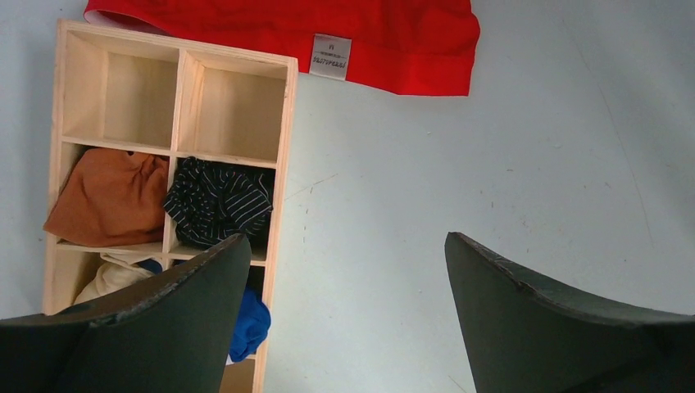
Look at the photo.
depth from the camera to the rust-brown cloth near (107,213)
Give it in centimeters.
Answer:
25.1
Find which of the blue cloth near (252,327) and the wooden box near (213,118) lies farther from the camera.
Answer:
wooden box
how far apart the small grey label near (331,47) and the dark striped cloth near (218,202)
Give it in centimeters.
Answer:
16.2
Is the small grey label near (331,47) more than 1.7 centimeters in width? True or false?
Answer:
true
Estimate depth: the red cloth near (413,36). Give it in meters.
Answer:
0.284
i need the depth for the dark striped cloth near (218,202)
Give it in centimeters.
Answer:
25.0
